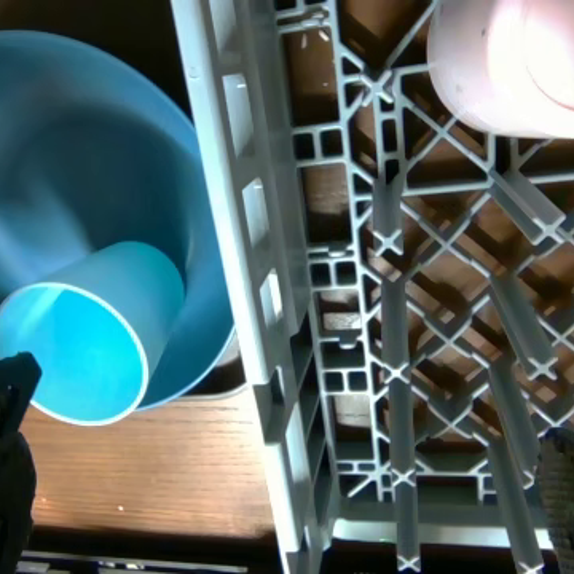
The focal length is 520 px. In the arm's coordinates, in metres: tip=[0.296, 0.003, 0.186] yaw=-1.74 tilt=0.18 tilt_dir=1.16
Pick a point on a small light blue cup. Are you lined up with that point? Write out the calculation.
Small light blue cup: pixel (91, 318)
Spot straight below the gripper: (339, 214)
Offset right in the image ~ -0.129 m
Offset up in the image ~ -0.054 m
Image right, in the arm's axes = (cos(yaw), sin(yaw)) = (cos(-1.74), sin(-1.74)) = (-0.168, -0.986)
Image up, in the arm's axes = (-sin(yaw), cos(yaw)) = (0.986, -0.168)
Move = offset right * image right + offset up * image up = -0.129 * (-0.168, -0.986) + (-0.054) * (0.986, -0.168) = (-0.032, 0.136) m
Goal = tip + move = (0.296, 0.003) + (-0.032, 0.136) = (0.264, 0.139) m
Distance to move = sqrt((-0.032)**2 + 0.136**2) = 0.140 m
Lined up (within 0.02 m)? 0.140 >= 0.02, so no
